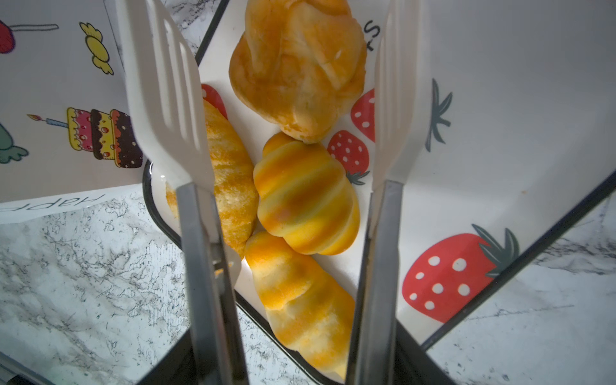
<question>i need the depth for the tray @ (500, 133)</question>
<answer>5.5 inches</answer>
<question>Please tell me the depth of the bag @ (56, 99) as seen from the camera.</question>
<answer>6.2 inches</answer>
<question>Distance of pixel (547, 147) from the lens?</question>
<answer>5.2 inches</answer>
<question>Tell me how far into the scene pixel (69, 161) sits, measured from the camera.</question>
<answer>6.1 inches</answer>
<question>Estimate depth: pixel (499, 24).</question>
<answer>5.2 inches</answer>
